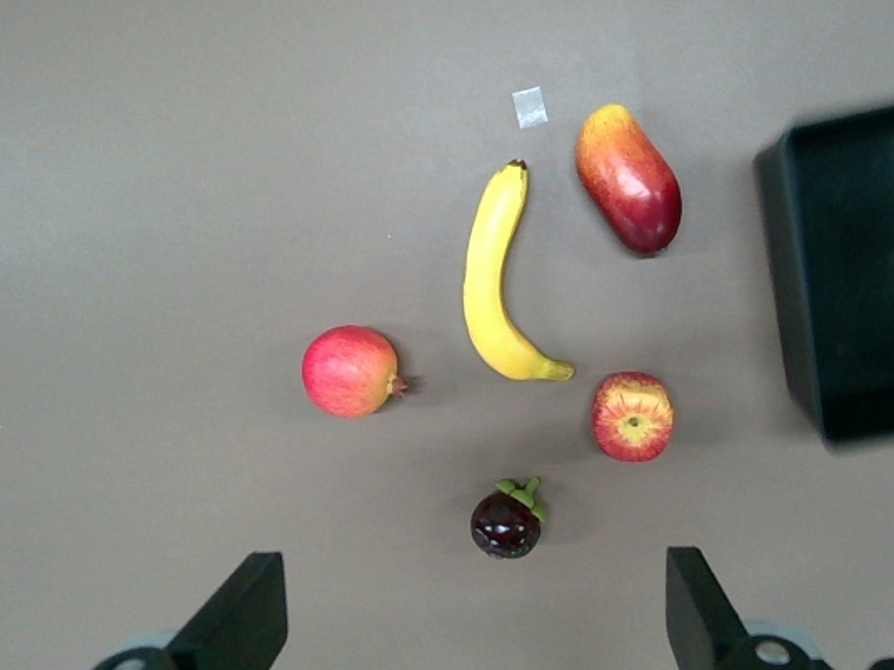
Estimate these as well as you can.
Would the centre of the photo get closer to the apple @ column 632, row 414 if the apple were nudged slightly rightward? No.
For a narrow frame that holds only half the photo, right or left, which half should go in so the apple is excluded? Left.
